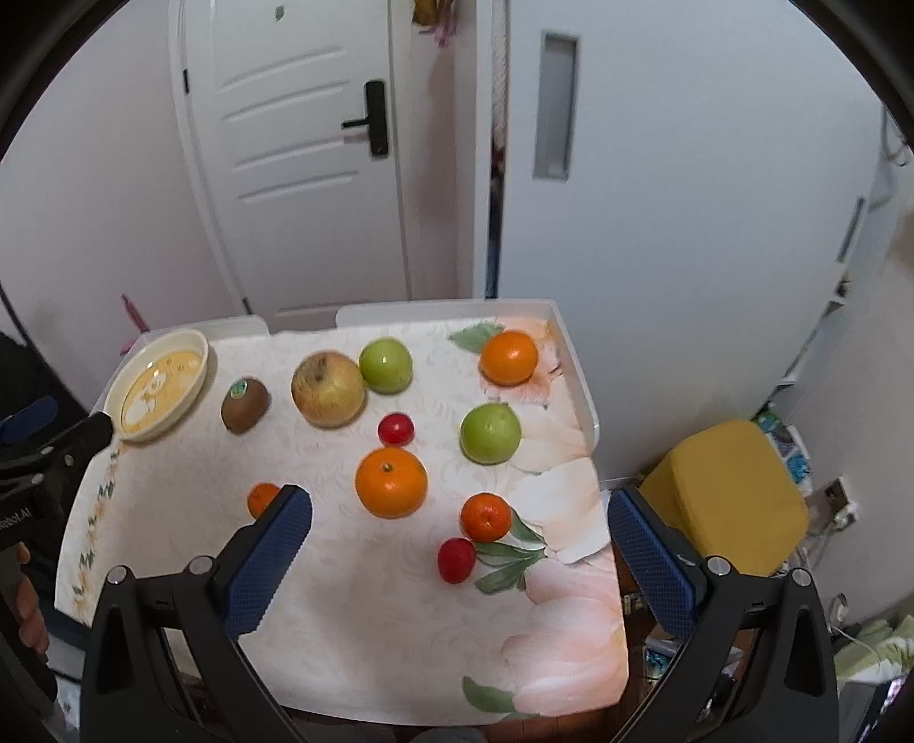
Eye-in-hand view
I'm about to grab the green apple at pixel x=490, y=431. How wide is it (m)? 0.051 meters or so.
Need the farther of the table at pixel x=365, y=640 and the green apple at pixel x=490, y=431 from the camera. The green apple is further away.
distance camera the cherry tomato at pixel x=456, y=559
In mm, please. Roughly 224 millimeters from the viewpoint.
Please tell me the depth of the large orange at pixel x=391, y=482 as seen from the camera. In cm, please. Maybe 24.6 centimeters.
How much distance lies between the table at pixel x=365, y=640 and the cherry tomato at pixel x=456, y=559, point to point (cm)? It's about 9.4 centimeters.
